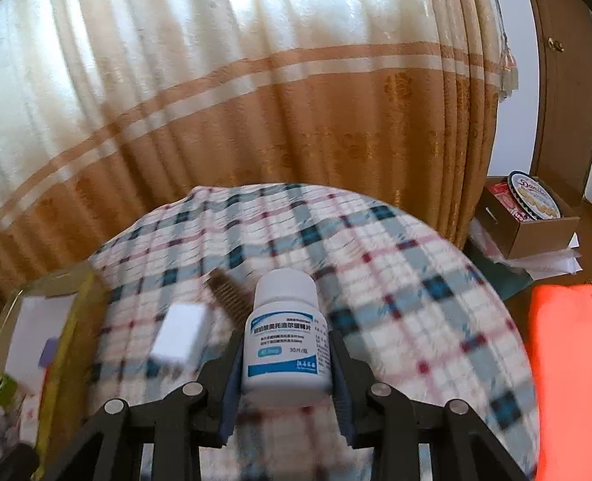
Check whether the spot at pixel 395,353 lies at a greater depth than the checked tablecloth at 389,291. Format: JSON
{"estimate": false}
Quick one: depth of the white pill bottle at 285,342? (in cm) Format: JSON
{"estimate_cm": 8.9}
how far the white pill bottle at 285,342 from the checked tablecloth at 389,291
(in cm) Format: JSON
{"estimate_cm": 13.3}
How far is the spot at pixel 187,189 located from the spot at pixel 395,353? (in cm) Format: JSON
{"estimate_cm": 51.6}
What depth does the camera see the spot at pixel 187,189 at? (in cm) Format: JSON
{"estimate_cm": 53.5}
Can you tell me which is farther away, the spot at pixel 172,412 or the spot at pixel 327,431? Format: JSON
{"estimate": "spot at pixel 327,431"}
